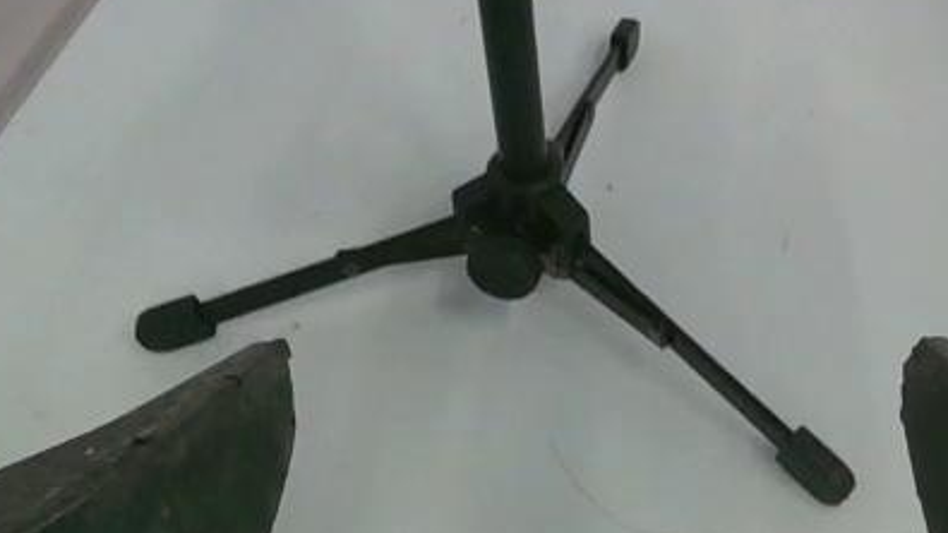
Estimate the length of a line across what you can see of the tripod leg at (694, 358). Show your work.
Real size ≈ 10.2 cm
Opposite edges: (580, 256), (847, 496)
Size in pixels = √((847 − 580)² + (496 − 256)²) = 359 px
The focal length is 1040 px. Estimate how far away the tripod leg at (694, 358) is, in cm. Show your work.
Distance = focal length × real size ÷ size in pixels = 1040 × 10.2 ÷ 359 = 29.5 cm
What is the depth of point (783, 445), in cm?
28.1
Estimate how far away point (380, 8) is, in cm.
44.2
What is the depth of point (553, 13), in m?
0.438
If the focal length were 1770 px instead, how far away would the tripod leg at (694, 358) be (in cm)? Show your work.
Distance = focal length × real size ÷ size in pixels = 1770 × 10.2 ÷ 359 = 50.3 cm
